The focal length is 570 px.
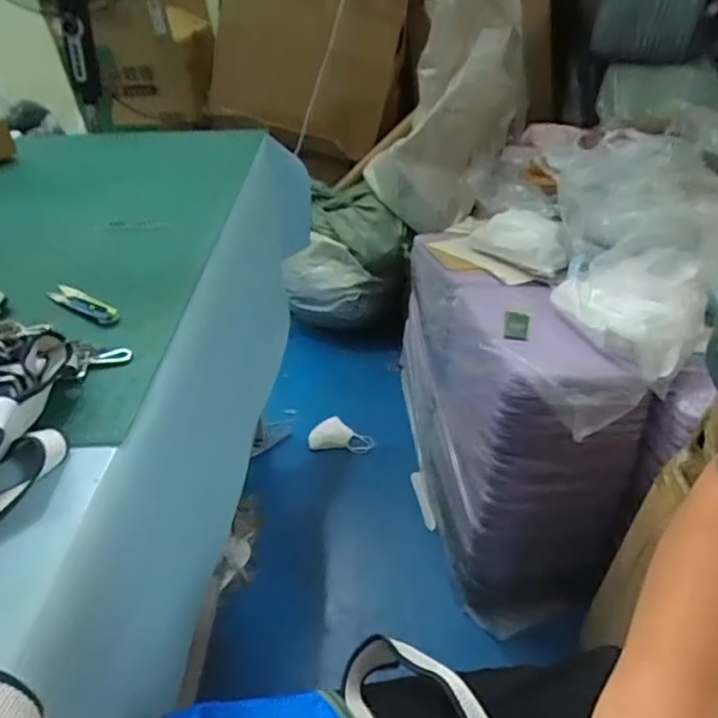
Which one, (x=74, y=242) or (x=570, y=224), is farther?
(x=570, y=224)

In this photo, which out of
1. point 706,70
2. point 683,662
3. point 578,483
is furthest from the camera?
point 706,70

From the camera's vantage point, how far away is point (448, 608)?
1112mm

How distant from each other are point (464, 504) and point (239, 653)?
0.483 m

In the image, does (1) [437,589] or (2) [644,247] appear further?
(1) [437,589]

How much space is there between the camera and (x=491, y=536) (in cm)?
102.0

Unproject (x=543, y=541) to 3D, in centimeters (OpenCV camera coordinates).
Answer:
(33.0, 32.7, 101.5)

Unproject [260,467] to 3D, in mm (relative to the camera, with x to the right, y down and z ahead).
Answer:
(-228, 250, 1309)

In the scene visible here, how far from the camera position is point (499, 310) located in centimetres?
114.4

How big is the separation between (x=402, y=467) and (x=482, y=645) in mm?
445

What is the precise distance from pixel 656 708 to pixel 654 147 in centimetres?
99.5

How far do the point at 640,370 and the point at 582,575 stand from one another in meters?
0.404

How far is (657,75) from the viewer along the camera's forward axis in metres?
1.243

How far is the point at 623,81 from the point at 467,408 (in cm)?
78.9

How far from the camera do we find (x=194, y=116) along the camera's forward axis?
1.430 meters

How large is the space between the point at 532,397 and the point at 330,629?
0.584 m

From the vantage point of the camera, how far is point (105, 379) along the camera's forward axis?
19.91 inches

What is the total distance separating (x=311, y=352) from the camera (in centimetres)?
169.5

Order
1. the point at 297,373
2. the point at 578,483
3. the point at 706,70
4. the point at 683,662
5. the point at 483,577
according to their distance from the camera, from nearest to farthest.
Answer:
the point at 683,662 < the point at 578,483 < the point at 483,577 < the point at 706,70 < the point at 297,373

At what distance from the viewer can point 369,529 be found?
1.247 m

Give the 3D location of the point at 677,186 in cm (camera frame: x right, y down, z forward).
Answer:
(56.7, -30.8, 101.1)

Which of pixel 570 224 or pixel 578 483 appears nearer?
pixel 578 483

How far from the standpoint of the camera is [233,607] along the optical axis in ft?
3.481
